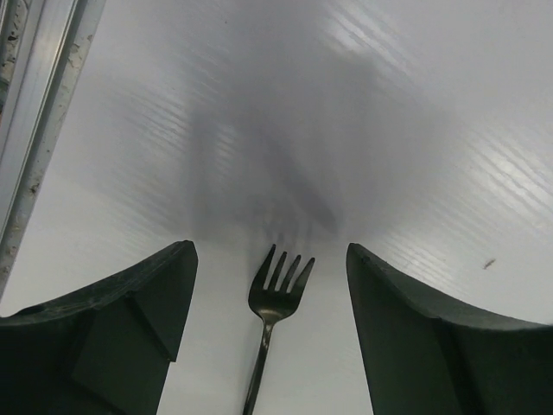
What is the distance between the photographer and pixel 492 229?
0.152m

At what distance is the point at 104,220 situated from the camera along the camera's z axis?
0.513ft

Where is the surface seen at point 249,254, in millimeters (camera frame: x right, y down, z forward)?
(-15, 21, 164)

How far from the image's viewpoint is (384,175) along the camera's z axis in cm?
14.0

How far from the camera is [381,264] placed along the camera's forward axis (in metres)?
0.113

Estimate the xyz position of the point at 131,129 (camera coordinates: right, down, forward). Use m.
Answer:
(-0.059, -0.032, 0.133)

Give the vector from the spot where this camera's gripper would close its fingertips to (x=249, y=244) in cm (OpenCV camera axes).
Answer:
(-1.0, 0.0, 1.1)

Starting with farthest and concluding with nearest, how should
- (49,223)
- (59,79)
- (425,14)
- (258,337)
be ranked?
(258,337), (49,223), (59,79), (425,14)

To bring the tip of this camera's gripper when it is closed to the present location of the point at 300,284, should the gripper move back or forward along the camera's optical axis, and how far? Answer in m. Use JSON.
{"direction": "forward", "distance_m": 0.021}

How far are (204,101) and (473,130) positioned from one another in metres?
0.104

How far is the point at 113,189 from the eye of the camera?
0.148m

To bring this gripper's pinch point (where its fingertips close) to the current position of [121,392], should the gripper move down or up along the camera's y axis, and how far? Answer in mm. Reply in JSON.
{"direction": "down", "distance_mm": 29}

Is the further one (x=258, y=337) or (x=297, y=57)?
(x=258, y=337)

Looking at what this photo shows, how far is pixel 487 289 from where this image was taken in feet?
0.563

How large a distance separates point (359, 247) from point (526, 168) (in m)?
0.077

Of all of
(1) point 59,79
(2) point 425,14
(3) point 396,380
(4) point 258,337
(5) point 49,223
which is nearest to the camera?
(3) point 396,380

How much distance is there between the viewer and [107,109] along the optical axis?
0.425 feet

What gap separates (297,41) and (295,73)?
10mm

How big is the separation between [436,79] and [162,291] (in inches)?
4.71

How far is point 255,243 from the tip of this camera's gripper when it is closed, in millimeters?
13

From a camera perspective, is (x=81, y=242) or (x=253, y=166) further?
(x=81, y=242)

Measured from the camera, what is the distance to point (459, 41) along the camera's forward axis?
11.4 centimetres

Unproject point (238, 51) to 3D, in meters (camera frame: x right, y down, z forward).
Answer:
(-0.014, -0.056, 0.118)

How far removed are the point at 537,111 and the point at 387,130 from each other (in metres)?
0.055

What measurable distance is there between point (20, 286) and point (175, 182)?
4.52 inches

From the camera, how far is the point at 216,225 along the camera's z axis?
0.156m

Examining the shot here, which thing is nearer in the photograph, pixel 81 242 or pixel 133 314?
pixel 133 314
